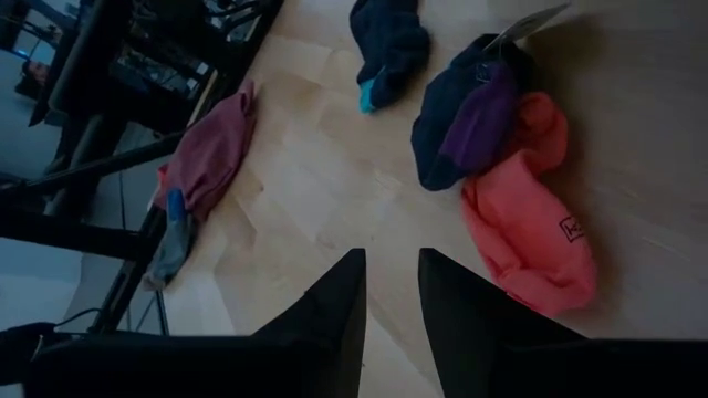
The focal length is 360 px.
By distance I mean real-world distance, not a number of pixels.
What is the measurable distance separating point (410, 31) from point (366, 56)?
0.172ft

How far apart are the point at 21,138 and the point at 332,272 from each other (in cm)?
404.9

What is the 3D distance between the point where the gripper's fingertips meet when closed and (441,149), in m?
0.097

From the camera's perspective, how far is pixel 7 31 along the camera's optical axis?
2.507 meters

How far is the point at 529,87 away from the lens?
19.8 cm

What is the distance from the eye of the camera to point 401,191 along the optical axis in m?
0.261

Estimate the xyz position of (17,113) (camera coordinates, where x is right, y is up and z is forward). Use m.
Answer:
(-2.783, 0.712, 2.889)

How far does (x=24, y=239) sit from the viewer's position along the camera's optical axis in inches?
20.32

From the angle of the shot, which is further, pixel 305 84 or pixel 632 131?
pixel 305 84

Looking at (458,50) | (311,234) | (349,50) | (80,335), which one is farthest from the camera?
(80,335)

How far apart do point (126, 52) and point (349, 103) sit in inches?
32.88

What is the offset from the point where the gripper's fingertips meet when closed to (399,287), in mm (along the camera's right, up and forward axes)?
(16, -39, 126)

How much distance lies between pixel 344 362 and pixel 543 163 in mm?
148

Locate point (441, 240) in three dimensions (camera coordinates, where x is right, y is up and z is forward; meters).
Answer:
(0.052, -0.025, 0.224)

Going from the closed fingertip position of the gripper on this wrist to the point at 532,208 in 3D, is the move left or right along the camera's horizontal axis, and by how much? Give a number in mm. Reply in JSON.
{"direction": "right", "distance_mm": 69}

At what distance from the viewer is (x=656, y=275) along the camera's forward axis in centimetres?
14.7

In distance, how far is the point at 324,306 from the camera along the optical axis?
0.068 m

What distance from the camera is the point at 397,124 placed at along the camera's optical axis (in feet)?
0.940

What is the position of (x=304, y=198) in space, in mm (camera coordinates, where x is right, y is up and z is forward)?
(-52, 2, 346)

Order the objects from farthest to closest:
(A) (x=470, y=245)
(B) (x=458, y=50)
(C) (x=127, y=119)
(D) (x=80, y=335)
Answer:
(C) (x=127, y=119)
(D) (x=80, y=335)
(B) (x=458, y=50)
(A) (x=470, y=245)

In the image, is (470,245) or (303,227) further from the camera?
(303,227)

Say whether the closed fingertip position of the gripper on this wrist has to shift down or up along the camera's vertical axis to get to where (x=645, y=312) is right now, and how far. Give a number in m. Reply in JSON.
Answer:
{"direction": "down", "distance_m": 0.027}

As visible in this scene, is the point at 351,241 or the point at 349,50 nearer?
the point at 351,241

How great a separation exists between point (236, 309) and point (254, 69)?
0.370 meters

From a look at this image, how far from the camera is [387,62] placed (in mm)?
295

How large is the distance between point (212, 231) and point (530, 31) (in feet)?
1.373

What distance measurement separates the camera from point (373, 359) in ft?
0.760
